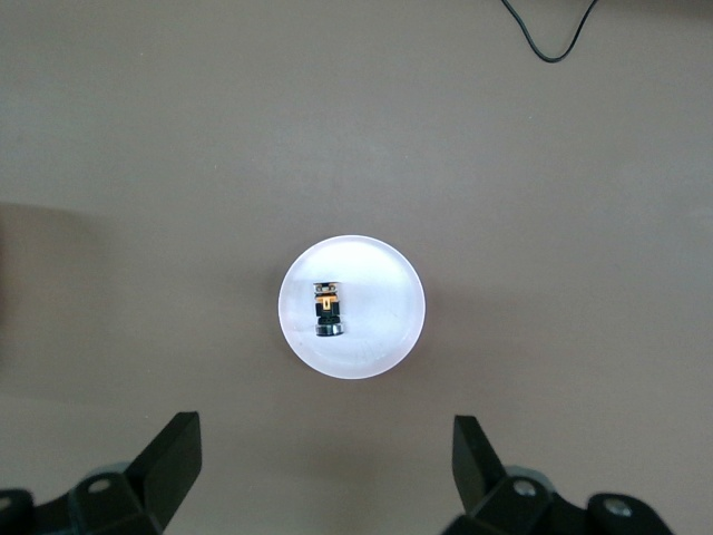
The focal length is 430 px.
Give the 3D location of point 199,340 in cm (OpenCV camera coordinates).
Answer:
(-21.0, 9.4, 56.7)

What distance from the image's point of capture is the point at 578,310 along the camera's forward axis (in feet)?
1.826

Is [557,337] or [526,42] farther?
[557,337]

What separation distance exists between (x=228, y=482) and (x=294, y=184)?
414 mm

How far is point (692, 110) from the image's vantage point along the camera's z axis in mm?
525

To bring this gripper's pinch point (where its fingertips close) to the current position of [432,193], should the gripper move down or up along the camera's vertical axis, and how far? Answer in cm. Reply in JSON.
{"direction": "up", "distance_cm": 15.5}

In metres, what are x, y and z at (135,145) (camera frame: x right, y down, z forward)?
(-0.281, -0.156, 0.537)

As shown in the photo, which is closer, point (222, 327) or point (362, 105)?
point (362, 105)

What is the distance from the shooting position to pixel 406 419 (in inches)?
22.72

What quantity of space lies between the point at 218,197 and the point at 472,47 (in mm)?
363

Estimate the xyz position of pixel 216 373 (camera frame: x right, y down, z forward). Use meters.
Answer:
(-0.190, 0.139, 0.572)

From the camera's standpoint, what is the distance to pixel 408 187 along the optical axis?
0.541 m

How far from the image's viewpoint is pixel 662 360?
564 millimetres

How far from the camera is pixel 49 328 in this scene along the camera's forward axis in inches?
22.29

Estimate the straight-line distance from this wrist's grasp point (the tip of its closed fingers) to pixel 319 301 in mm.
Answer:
361

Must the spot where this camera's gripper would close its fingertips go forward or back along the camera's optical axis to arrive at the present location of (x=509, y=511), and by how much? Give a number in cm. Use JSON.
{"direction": "back", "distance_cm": 6.7}

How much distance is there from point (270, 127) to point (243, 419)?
0.384m

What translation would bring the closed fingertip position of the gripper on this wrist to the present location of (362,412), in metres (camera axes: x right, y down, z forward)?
(0.015, 0.133, 0.413)

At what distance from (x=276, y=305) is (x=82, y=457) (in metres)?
0.346

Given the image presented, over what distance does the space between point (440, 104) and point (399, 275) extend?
0.714 feet

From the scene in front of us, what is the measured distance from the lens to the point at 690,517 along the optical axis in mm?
589

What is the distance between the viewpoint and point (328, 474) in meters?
0.587

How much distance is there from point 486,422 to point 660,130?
1.413ft

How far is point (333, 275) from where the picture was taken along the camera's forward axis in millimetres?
551
